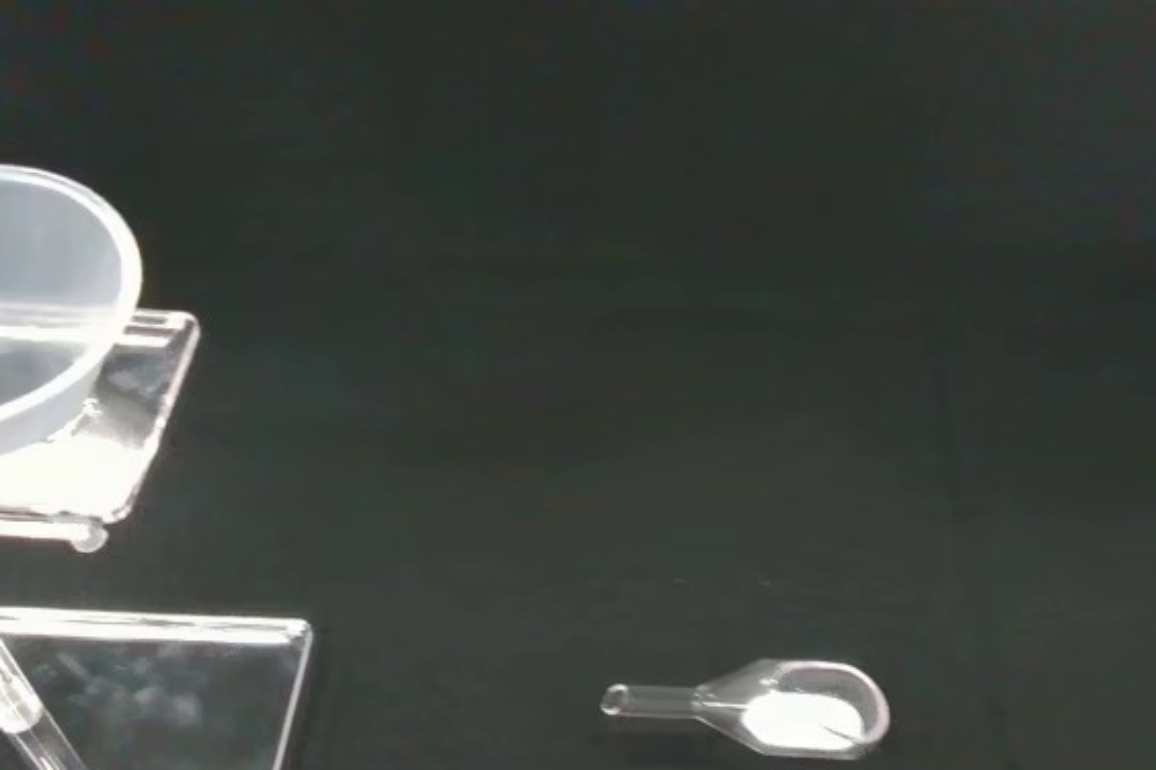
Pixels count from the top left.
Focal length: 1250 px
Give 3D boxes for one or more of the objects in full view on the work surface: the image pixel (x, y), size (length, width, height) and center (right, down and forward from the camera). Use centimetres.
- clear glass scoop: [787, 709]; [10.7, 3.2, 1.6]; [6.4, 12.4, 46.7] cm

